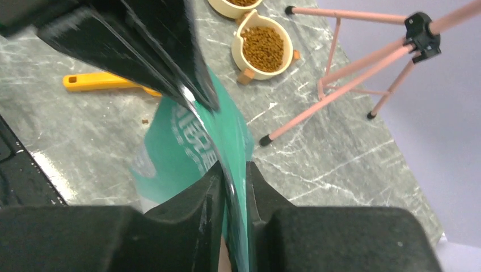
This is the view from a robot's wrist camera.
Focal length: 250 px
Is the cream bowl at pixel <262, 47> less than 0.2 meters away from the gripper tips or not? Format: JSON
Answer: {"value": false}
